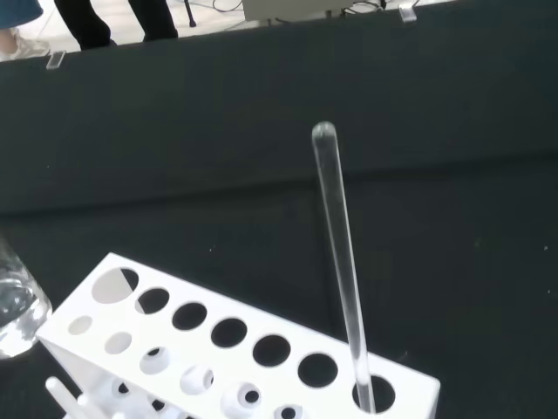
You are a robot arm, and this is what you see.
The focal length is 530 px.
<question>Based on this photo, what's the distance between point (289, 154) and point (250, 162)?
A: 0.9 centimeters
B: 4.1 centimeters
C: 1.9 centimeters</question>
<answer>B</answer>
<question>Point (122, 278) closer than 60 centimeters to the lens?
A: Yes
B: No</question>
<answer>A</answer>
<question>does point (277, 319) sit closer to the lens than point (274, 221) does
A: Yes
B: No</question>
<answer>A</answer>
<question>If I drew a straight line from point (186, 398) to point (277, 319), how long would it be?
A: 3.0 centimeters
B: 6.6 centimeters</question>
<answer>B</answer>
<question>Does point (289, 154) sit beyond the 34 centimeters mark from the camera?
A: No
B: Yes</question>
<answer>B</answer>
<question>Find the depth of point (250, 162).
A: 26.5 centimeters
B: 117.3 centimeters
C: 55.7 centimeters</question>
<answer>C</answer>
